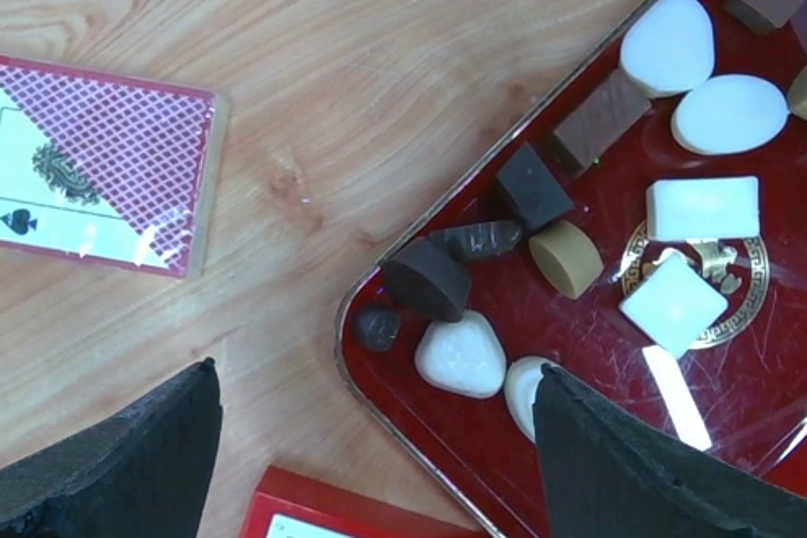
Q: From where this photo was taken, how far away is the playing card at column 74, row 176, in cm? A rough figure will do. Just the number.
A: 24
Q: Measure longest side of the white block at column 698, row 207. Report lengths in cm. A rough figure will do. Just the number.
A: 4
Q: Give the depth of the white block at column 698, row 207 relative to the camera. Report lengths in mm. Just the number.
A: 243
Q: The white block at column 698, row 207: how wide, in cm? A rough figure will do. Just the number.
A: 2
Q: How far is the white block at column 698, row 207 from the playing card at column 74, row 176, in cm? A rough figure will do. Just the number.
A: 21
